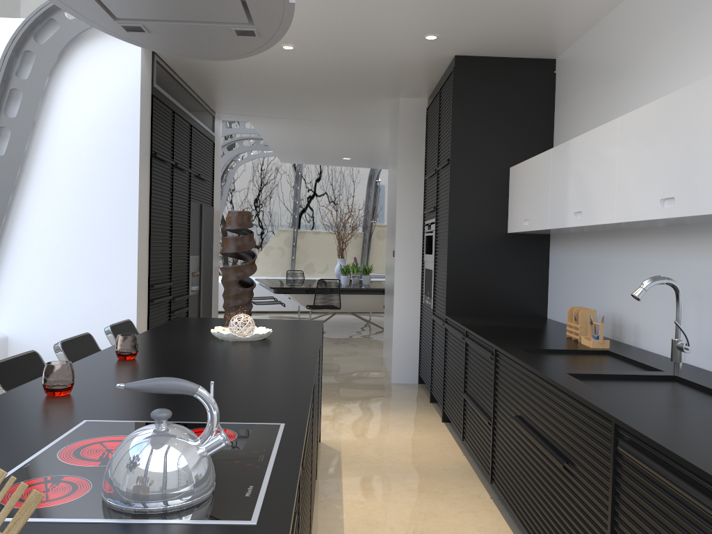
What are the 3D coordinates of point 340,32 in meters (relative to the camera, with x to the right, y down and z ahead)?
(-0.11, -1.67, 4.39)

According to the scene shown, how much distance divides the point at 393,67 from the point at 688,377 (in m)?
3.56

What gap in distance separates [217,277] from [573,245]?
4526mm

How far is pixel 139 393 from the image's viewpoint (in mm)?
2068

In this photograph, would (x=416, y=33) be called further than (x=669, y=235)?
Yes

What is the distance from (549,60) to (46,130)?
3922 millimetres

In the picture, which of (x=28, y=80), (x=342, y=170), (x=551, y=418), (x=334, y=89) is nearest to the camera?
(x=551, y=418)

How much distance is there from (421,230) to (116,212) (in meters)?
2.95

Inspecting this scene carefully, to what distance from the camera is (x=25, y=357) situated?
2.75 metres

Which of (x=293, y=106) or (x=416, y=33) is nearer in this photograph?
(x=416, y=33)

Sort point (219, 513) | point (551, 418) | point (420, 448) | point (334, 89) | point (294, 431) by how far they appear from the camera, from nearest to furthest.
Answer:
point (219, 513)
point (294, 431)
point (551, 418)
point (420, 448)
point (334, 89)

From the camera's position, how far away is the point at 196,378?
2.32 meters

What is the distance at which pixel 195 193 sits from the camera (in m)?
6.39

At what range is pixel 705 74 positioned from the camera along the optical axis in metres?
2.87

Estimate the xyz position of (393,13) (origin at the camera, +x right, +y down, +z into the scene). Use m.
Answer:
(0.25, -1.65, 4.02)

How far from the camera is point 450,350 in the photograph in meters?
4.68

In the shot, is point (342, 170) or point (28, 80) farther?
point (342, 170)

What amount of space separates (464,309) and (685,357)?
231cm

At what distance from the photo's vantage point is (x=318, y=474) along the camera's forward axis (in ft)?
12.2

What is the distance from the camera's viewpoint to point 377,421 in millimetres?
4901

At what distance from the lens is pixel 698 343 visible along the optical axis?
287 cm

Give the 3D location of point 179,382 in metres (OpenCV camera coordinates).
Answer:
(-0.36, 0.24, 1.25)

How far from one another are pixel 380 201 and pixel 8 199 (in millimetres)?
9183
